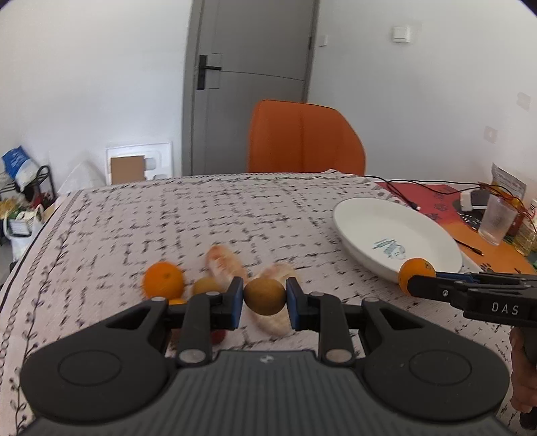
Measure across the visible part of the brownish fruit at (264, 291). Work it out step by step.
True span: about 2.0 cm
Endpoints: (263, 315), (265, 278)
Span in pixels = sqrt((265 - 263)^2 + (315 - 278)^2) = 37 px
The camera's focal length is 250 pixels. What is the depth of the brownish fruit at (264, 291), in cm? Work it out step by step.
Distance = focal length * true span / span in pixels = 250 * 2.0 / 37 = 13.5 cm
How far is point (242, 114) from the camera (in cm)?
159.1
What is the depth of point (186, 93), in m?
1.382
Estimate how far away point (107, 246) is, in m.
0.273
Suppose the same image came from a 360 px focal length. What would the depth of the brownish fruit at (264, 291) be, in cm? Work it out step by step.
Distance = focal length * true span / span in pixels = 360 * 2.0 / 37 = 19.5 cm
